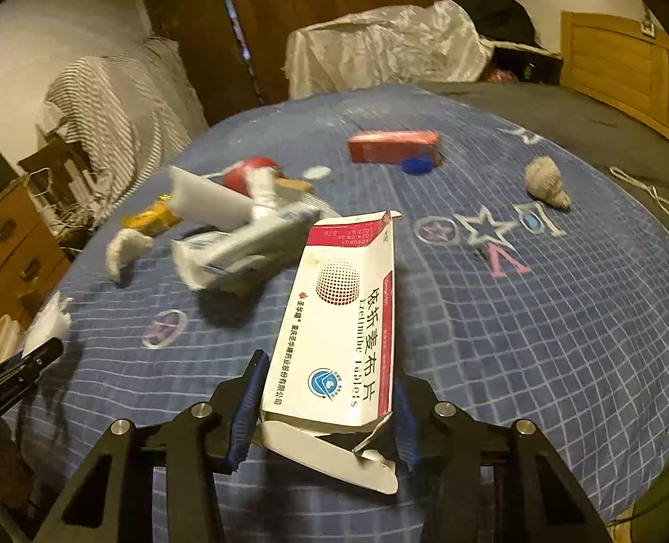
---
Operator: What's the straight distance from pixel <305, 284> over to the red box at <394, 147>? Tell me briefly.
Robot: Roughly 27.8 cm in a straight line.
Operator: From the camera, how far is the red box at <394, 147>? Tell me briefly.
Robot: Depth: 33.8 cm.
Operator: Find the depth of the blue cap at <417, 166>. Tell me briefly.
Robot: About 30.6 cm.
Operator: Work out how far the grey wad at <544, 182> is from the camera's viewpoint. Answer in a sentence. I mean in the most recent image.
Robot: That's 21.7 cm.
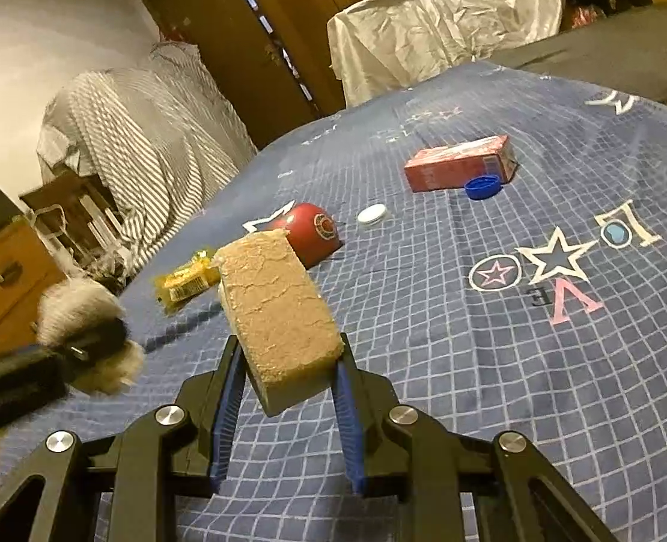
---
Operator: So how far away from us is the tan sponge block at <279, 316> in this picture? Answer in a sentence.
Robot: It's roughly 10.9 cm from the lens.
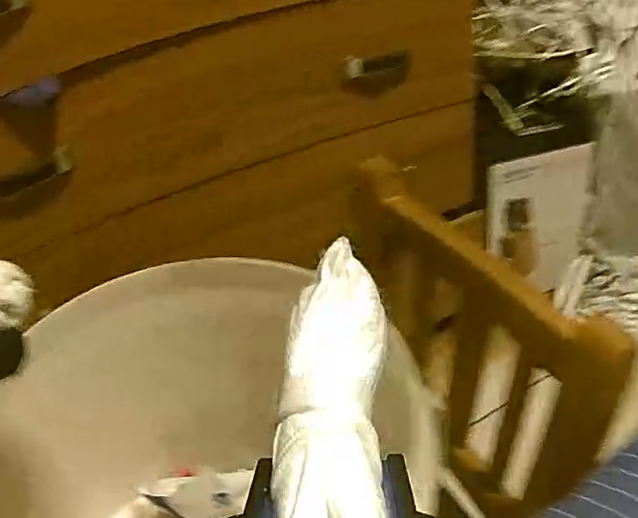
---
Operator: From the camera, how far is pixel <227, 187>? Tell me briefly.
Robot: Close to 70.1 cm.
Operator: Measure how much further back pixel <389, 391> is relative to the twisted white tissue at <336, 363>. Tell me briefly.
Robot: Approximately 14.9 cm.
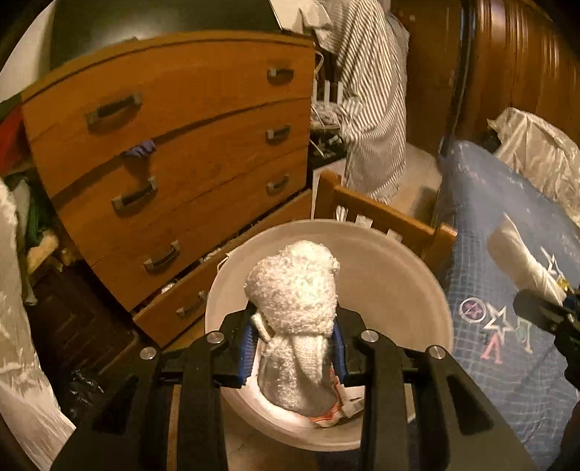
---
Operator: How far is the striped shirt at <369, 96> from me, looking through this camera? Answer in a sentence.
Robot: I'd estimate 98.1 cm.
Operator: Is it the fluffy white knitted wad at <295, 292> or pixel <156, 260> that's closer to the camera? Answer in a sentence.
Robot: The closer one is the fluffy white knitted wad at <295, 292>.
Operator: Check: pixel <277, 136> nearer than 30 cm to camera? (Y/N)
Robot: N
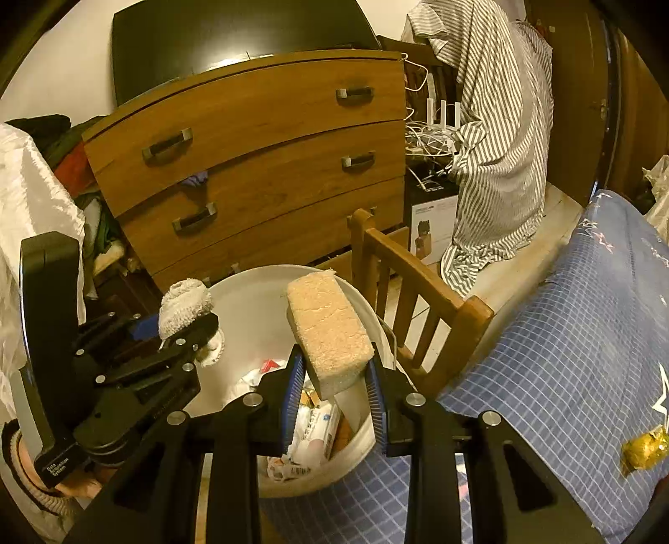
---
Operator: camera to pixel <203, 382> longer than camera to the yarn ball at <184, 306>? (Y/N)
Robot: Y
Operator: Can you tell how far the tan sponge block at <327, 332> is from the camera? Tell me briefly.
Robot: Maybe 10.7 cm.
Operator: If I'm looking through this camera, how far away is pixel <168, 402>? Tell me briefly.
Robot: Depth: 9.7 cm.
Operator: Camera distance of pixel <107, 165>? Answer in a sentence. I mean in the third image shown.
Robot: It's roughly 60.8 cm from the lens.
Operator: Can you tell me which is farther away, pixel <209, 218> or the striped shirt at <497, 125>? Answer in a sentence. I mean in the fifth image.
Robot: The striped shirt at <497, 125> is further.
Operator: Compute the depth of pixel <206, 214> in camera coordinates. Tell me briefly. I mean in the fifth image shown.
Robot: 49.8 cm or so.
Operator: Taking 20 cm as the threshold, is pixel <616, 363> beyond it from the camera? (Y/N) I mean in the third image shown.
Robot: Y
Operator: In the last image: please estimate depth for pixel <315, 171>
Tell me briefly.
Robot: About 58.4 cm.
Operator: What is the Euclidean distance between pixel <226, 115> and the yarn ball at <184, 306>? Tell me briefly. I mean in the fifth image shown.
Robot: Around 43.4 cm, point to point.
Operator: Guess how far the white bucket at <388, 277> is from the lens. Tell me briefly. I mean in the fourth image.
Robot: Roughly 26.3 cm.
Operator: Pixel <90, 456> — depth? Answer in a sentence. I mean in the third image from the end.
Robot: The camera is 35.5 cm from pixel <90, 456>.
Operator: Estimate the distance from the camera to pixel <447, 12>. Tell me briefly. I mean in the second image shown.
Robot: 120.1 cm.
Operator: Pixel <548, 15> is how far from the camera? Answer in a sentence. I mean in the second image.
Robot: Pixel <548, 15> sits about 100.8 cm away.
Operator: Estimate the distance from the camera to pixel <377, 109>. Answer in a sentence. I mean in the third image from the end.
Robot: I'd say 75.3 cm.
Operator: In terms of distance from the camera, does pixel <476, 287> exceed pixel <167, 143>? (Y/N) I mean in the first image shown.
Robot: N
